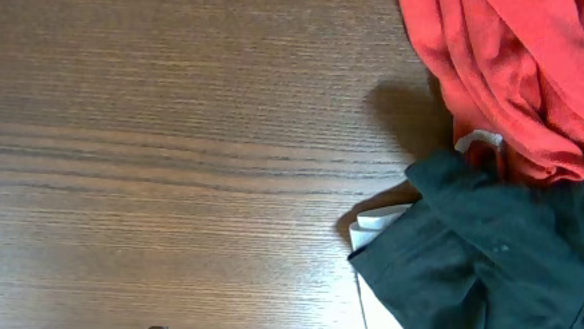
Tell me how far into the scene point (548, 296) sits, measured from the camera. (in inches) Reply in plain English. From the viewpoint of this photo, point (548, 296) is 9.3 inches away.
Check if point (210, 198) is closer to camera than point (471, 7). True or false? false
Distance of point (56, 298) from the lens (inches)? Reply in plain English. From the lens, point (56, 298) is about 10.1 inches away.
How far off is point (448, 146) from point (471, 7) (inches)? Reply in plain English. Between point (471, 7) and point (448, 146), the distance is 2.9 inches.
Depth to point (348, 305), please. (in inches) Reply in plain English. The distance from the camera to point (348, 305) is 11.0 inches.
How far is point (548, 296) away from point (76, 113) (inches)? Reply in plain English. Between point (548, 296) and point (76, 113), the distance is 10.4 inches.
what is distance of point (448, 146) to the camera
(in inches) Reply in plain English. The estimated depth of point (448, 146) from the camera is 9.9 inches.
